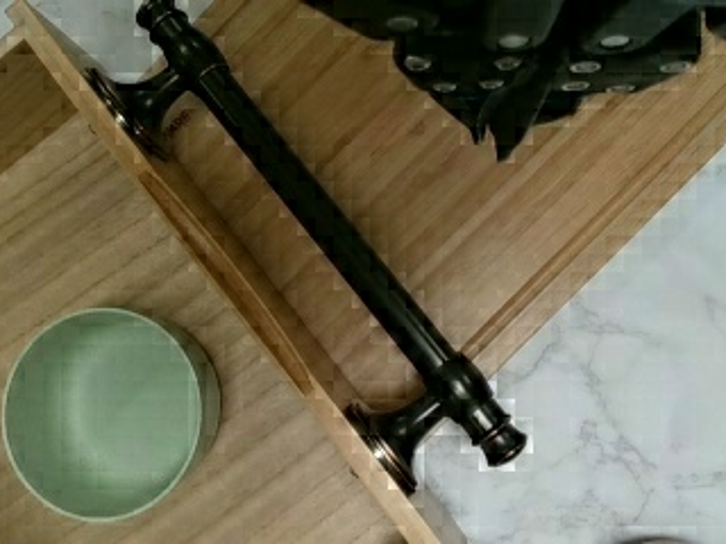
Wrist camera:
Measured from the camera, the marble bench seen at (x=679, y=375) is 43 centimeters away.
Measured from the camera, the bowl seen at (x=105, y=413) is 42 centimeters away.
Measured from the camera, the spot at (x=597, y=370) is 44 centimeters away.
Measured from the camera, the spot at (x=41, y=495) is 37 centimeters away.
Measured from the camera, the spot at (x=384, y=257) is 44 centimeters away.
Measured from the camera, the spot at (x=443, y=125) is 45 centimeters away.
